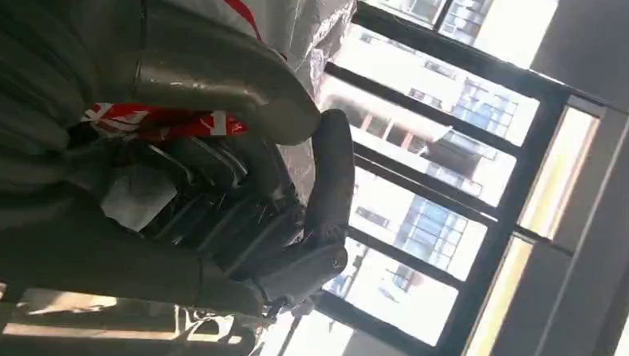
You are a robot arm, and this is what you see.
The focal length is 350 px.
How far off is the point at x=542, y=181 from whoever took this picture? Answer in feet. 8.0 feet
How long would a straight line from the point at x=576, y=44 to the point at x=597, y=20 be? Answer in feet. 0.6 feet
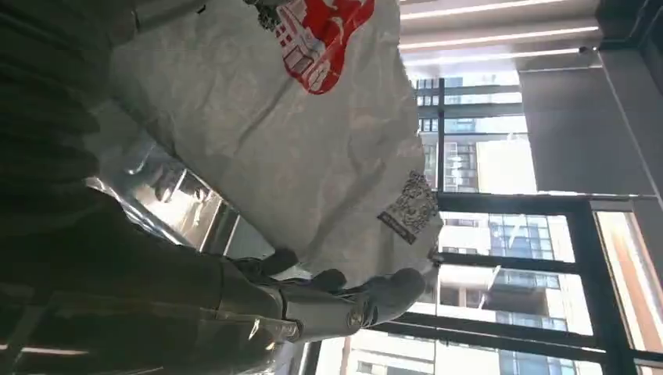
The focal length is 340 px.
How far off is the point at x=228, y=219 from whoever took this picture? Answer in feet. 1.2 feet
